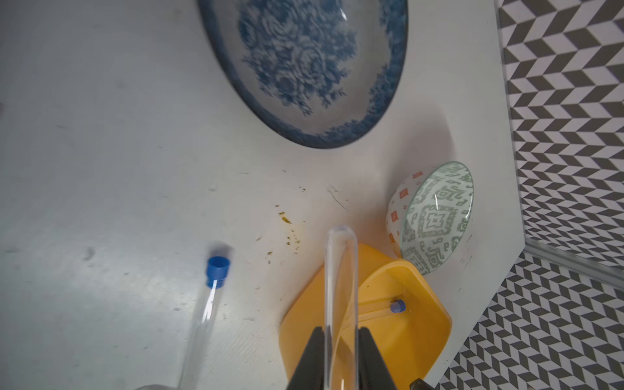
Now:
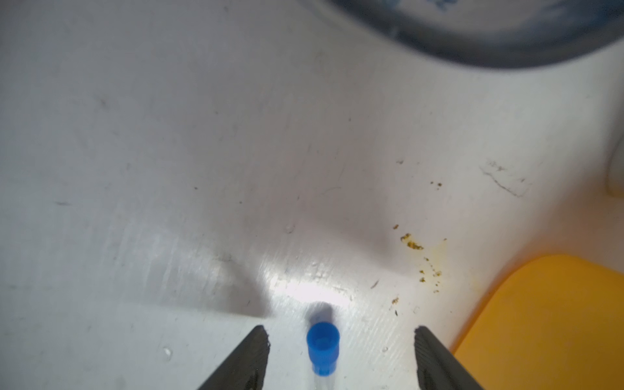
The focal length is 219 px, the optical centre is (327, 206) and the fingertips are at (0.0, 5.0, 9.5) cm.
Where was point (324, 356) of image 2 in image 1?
[217, 272]
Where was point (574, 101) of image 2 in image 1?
[370, 167]
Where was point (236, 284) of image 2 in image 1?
[171, 211]
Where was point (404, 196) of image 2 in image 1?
[284, 190]
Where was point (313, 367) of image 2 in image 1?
[207, 281]
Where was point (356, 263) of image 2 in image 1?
[248, 221]
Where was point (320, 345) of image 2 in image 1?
[216, 263]
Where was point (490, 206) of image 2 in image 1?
[330, 209]
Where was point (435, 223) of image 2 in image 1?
[299, 210]
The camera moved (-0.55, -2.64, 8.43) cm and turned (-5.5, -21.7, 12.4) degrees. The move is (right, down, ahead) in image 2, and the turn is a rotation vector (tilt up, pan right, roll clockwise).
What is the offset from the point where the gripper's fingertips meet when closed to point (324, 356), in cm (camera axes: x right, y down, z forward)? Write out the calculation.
In image 1: (217, 272)
Lens distortion: small
With the camera's turn undone = (217, 272) rotated by (5.5, 21.7, -12.4) degrees = (321, 256)
Shift in y = 256 - 356 = -100 px
Pixels from centre = 256 - 206 = 50 px
Depth = (focal length × move down - pixels from centre × move ahead) / shift = (219 × (-2.64) - 50 × 8.43) / (-100) = (-578.16 - 421.5) / (-100) = -999.66 / (-100) = 10.0 cm
Right of the camera ≈ -0.2 cm
Down from the camera ≈ 6.4 cm
Offset = (right, down, depth) - fingertips = (-0.2, 6.4, 10.0) - (0.0, 5.0, 9.5) = (-0.2, 1.4, 0.5) cm
Would closing now pinch that exact spot? maybe
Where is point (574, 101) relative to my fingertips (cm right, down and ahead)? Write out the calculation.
In image 1: (370, 167)
Lens distortion: small
With the camera's turn undone = (370, 167) rotated by (5.5, 21.7, -12.4) degrees = (455, 117)
Shift in x = 455 - 574 = -119 px
Pixels from centre = 455 - 327 = 128 px
Depth = (focal length × move right - pixels from centre × move ahead) / shift = (219 × (-0.55) - 128 × 8.43) / (-119) = (-120.45 - 1079.04) / (-119) = -1199.49 / (-119) = 10.1 cm
Right of the camera = (x - centre x) × depth / focal length = (574 - 327) × 10.1 / 219 = 11.4 cm
Down from the camera = (y - centre y) × depth / focal length = (101 - 206) × 10.1 / 219 = -4.8 cm
Offset = (right, down, depth) - fingertips = (11.4, -4.8, 10.1) - (0.0, 5.0, 9.5) = (11.4, -9.8, 0.6) cm
Would closing now pinch that exact spot? no
